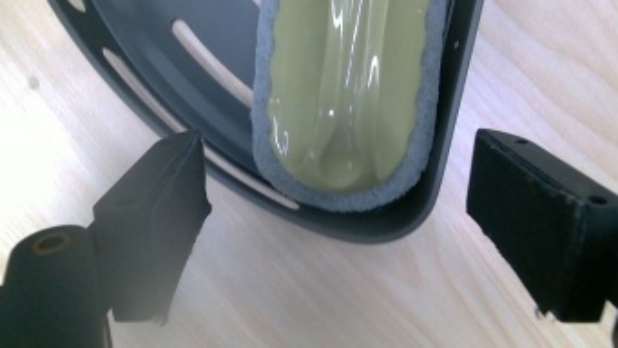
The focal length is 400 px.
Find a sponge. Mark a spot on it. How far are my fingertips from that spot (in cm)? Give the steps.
Where the fingertips would meet: at (333, 153), depth: about 11.2 cm
Sponge: at (357, 165), depth: about 15.4 cm
Forward = object depth - fingertip depth = 15.4 - 11.2 = 4.2 cm
Right of the fingertips: about 1.3 cm
Down from the fingertips: about 0.7 cm
Distance = sqrt(forward^2 + right^2 + down^2) = sqrt(4.2^2 + 1.3^2 + 0.7^2) = 4.5 cm
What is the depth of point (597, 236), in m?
0.066
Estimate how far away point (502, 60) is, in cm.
18.9
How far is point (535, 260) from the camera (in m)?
0.077
